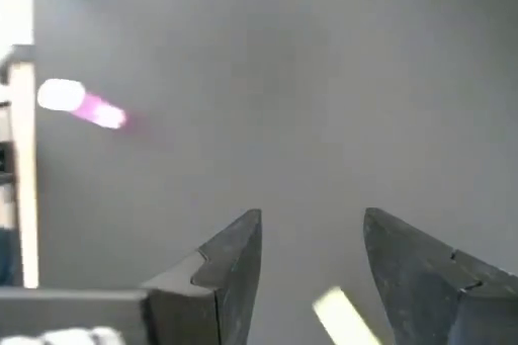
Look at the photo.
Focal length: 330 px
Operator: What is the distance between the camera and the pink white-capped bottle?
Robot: 28.2 centimeters
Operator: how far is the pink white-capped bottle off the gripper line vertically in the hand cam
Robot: up by 1.2 centimeters
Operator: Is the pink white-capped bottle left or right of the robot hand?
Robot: left
